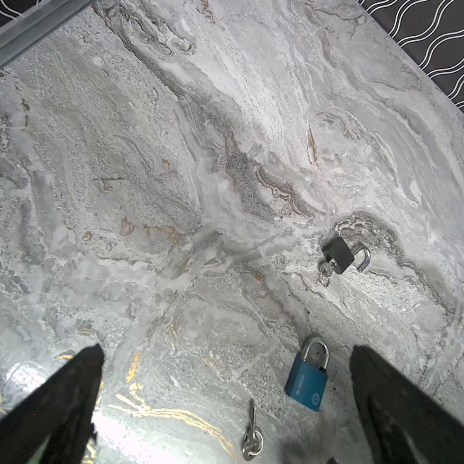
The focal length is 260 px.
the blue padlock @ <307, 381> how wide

Maybe 0.038 m.

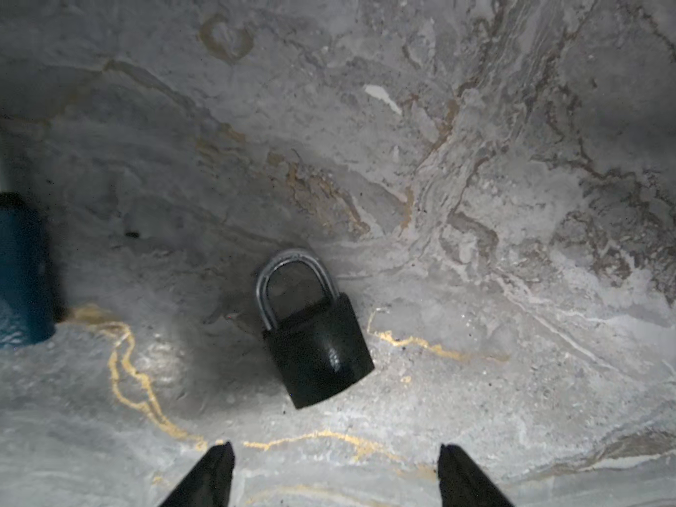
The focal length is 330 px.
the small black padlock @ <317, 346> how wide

Maybe 0.031 m.

